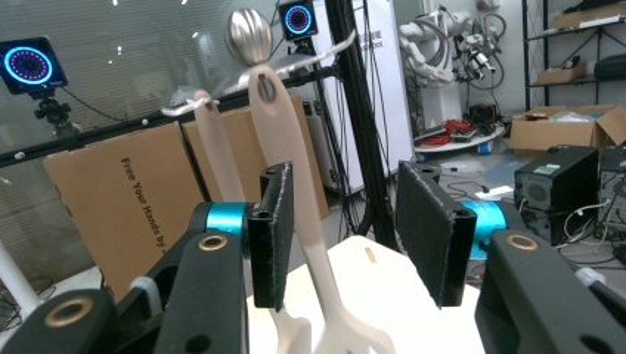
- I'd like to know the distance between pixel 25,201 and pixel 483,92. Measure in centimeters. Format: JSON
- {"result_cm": 382.9}
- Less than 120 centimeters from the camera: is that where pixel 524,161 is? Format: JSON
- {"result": false}
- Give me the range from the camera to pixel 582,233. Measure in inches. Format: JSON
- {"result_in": 57.1}
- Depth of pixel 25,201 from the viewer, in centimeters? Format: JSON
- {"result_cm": 209.5}
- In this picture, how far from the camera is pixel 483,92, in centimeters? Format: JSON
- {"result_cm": 311.9}
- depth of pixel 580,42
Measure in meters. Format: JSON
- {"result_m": 2.492}
